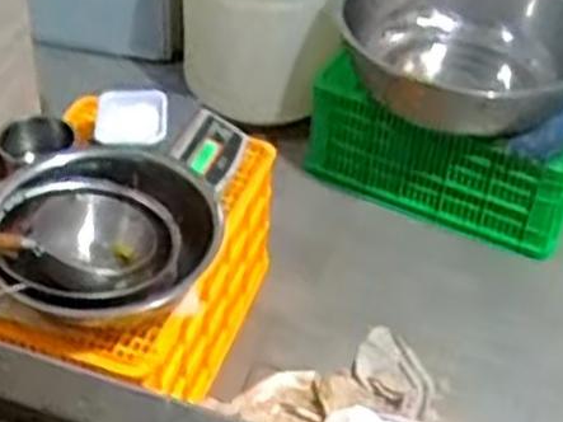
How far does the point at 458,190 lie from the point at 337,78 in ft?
1.357

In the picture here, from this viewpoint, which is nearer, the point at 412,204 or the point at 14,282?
the point at 14,282

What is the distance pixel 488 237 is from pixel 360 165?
0.408 meters

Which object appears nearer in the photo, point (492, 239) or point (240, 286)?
point (240, 286)

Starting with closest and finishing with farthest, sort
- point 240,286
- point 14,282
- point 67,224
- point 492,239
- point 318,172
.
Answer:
point 14,282
point 67,224
point 240,286
point 492,239
point 318,172

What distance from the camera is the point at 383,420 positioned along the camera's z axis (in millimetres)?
1685

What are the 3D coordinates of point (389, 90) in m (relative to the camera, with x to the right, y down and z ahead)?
(0.264, -0.293, 2.284)

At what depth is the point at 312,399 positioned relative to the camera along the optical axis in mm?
1827

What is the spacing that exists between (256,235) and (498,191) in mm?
657

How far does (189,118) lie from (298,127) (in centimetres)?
78.5

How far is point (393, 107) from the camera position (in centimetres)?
228.8

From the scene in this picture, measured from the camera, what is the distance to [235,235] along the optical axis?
1795 mm

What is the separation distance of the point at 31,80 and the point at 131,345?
0.684 meters

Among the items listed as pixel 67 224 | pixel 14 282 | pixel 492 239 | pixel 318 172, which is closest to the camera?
pixel 14 282

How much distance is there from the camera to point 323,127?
247.0 centimetres

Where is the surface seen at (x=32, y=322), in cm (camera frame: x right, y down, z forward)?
(-38.5, 17.2, 146.9)

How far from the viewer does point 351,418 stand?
5.576 feet

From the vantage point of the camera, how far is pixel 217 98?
292.2 cm

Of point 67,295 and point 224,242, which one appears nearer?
point 67,295

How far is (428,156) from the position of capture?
2.311 metres

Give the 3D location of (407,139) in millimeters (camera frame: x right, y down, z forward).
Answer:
(313, -179, 2326)

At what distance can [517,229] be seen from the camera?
7.346ft

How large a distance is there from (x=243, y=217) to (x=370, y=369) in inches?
15.46
